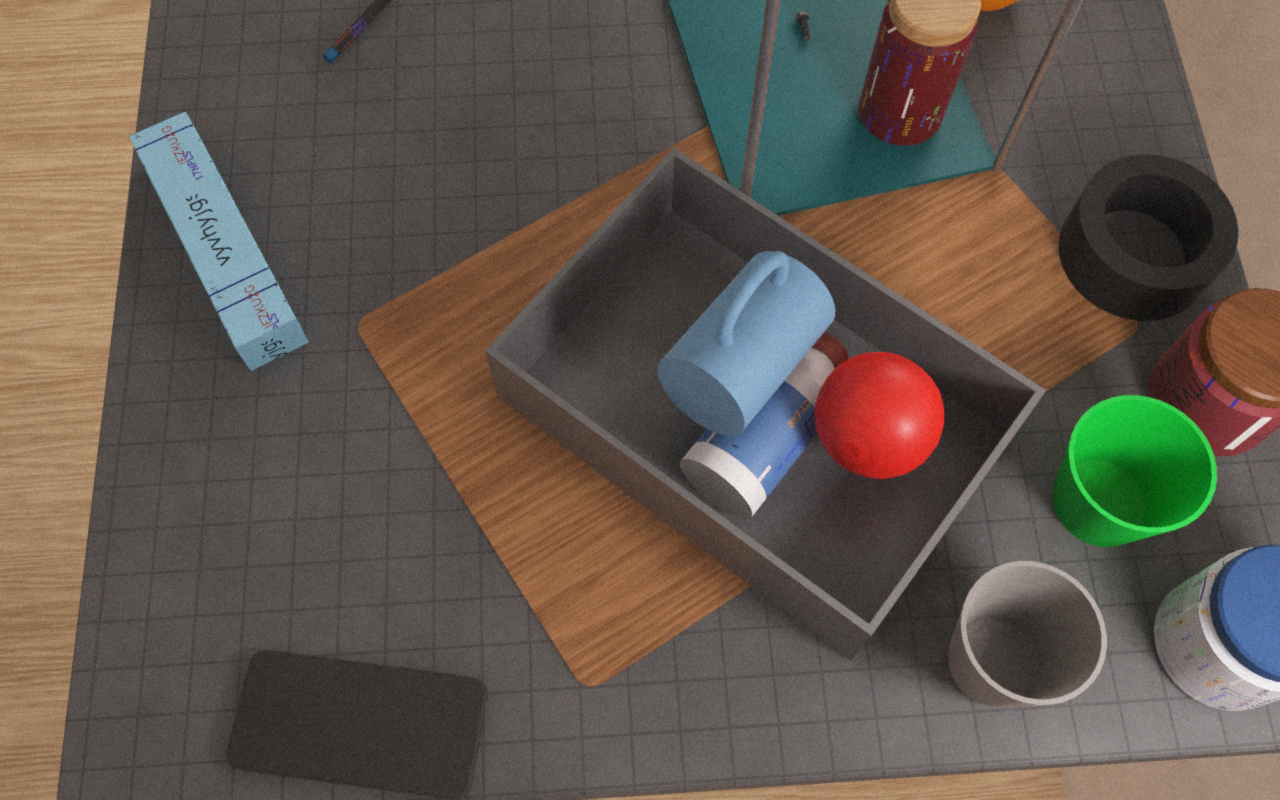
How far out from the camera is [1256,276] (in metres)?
1.089

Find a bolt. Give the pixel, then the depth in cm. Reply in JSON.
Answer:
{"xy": [803, 24], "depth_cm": 97.4}

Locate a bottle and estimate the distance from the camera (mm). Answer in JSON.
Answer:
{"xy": [765, 439], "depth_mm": 782}

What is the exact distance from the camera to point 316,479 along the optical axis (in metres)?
0.836

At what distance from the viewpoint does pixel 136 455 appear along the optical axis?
2.766ft

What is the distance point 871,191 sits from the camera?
36.25 inches

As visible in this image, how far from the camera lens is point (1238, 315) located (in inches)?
30.71

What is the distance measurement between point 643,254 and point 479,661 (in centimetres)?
31.7

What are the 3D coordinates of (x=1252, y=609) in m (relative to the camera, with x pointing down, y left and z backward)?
(0.121, -0.354, -0.706)

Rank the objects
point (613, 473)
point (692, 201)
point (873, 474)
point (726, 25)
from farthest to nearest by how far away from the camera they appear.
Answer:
point (726, 25) > point (692, 201) > point (613, 473) > point (873, 474)

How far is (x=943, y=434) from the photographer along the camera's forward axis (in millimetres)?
845

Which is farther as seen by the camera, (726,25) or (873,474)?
(726,25)

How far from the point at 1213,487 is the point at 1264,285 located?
1.343ft

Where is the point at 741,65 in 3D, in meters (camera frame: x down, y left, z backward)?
(-0.265, -0.080, -0.967)

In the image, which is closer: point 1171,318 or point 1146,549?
point 1146,549

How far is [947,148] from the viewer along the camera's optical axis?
93.6 cm

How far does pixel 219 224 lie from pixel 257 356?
10.1cm

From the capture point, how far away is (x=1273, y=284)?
1.062m

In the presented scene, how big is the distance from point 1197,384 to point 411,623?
0.532m
